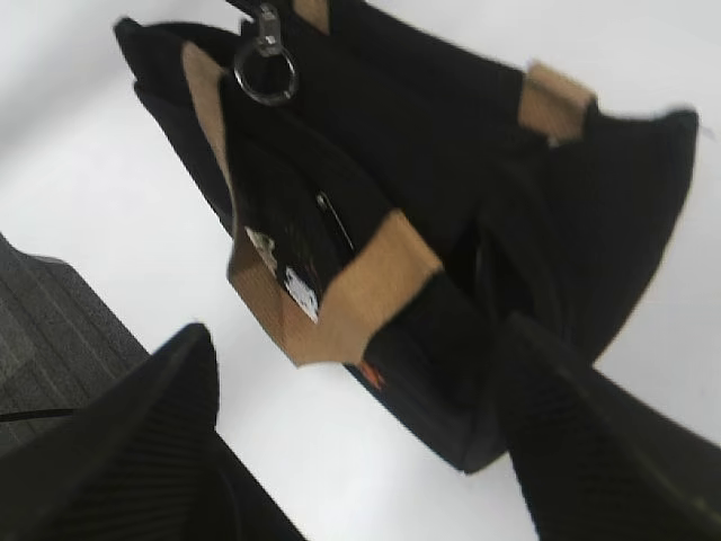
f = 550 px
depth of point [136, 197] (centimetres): 44.6
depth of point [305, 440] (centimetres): 35.1
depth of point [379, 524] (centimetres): 32.6
